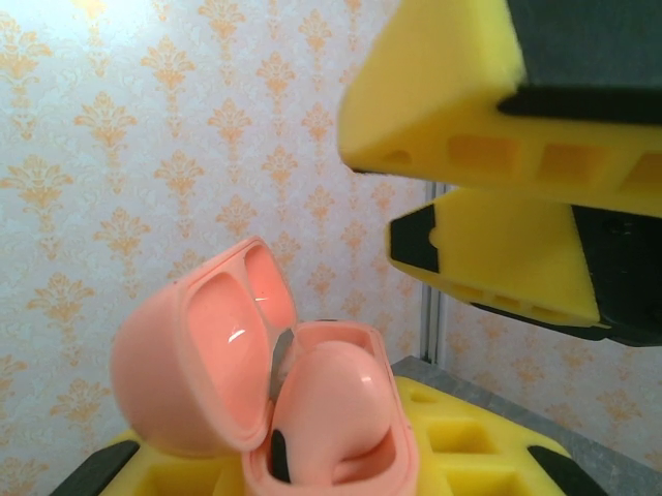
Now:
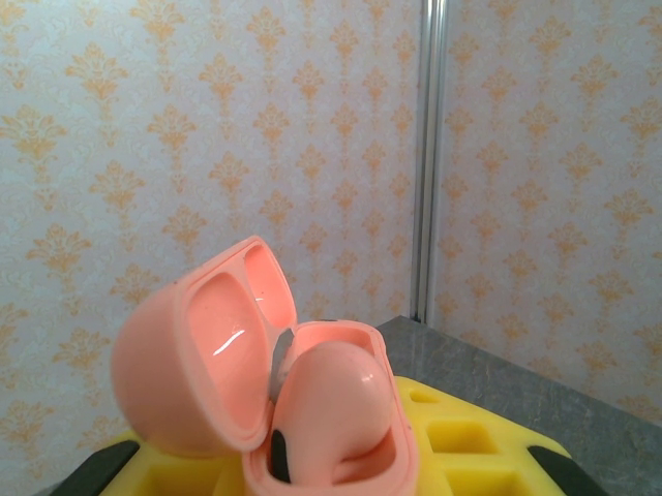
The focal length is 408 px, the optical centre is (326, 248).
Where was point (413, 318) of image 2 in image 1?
[423, 358]
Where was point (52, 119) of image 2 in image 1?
[59, 168]
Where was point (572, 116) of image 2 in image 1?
hidden
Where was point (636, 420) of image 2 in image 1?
out of view
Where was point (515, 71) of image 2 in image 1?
hidden
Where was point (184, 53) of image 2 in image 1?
[193, 99]
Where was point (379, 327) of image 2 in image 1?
hidden
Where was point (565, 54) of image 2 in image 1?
hidden
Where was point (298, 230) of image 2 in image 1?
[306, 272]
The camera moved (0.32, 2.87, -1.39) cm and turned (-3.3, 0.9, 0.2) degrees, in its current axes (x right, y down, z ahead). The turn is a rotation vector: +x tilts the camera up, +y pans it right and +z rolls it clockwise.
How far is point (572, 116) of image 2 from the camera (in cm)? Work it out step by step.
Match in image 1: hidden, so can't triangulate
Depth by eye: about 60.8 cm
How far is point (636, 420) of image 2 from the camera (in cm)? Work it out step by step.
Match in image 1: out of view, so can't triangulate
Depth by eye: about 56.8 cm
